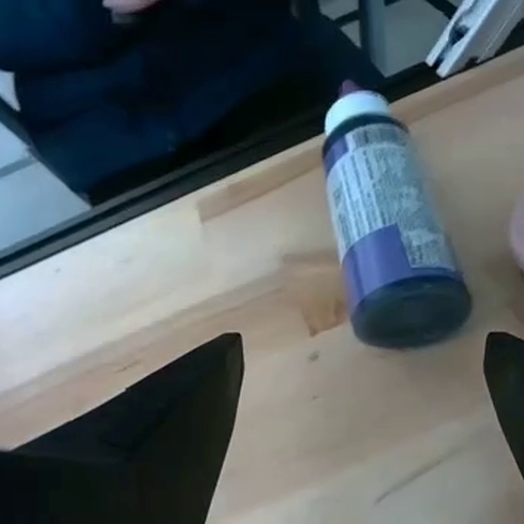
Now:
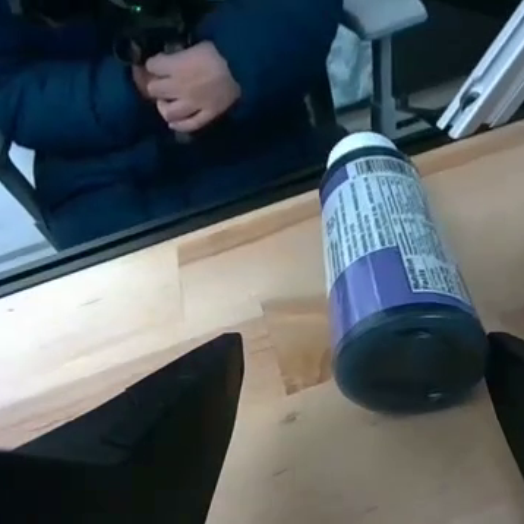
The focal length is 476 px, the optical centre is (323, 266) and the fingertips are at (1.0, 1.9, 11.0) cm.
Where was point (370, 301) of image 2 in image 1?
[377, 276]
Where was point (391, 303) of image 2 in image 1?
[394, 278]
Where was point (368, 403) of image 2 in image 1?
[377, 347]
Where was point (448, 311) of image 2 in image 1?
[440, 280]
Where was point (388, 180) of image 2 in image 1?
[384, 153]
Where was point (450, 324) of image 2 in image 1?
[441, 290]
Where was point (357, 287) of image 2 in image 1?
[366, 262]
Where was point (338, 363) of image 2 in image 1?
[354, 322]
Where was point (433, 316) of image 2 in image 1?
[429, 286]
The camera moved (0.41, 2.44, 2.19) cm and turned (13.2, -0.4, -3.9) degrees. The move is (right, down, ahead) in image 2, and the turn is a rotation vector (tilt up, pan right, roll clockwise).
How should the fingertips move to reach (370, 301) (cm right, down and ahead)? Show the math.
Same point in image 1: (377, 276)
Lens distortion: small
With the camera's turn undone = (377, 276) rotated by (-13.2, 0.4, 3.9) degrees = (378, 392)
Disparity in y = 392 - 301 = 91 px
Pixels from centre = 392 - 266 = 126 px
Depth = (focal length × move down - pixels from centre × move ahead) / disparity = (476 × 2.44 - 126 × 2.19) / 91 = (1161.44 - 275.94) / 91 = 885.5 / 91 = 9.7 cm
Right of the camera = (x - centre x) × depth / focal length = (370 - 323) × 9.7 / 476 = 1.0 cm
Down from the camera = (y - centre y) × depth / focal length = (301 - 266) × 9.7 / 476 = 0.7 cm
Offset = (right, down, depth) - fingertips = (1.0, 0.7, 9.7) - (1.0, 1.9, 11.0) = (0.0, -1.2, -1.3) cm
Between the fingers? maybe
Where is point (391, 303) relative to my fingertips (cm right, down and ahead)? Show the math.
Same point in image 1: (394, 278)
Lens distortion: small
With the camera's turn undone = (394, 278) rotated by (-13.2, 0.4, 3.9) degrees = (395, 396)
Disparity in y = 396 - 303 = 93 px
Pixels from centre = 396 - 266 = 130 px
Depth = (focal length × move down - pixels from centre × move ahead) / disparity = (476 × 2.44 - 130 × 2.19) / 93 = (1161.44 - 284.7) / 93 = 876.74 / 93 = 9.4 cm
Right of the camera = (x - centre x) × depth / focal length = (391 - 323) × 9.4 / 476 = 1.3 cm
Down from the camera = (y - centre y) × depth / focal length = (303 - 266) × 9.4 / 476 = 0.7 cm
Offset = (right, down, depth) - fingertips = (1.3, 0.7, 9.4) - (1.0, 1.9, 11.0) = (0.3, -1.2, -1.6) cm
Between the fingers? maybe
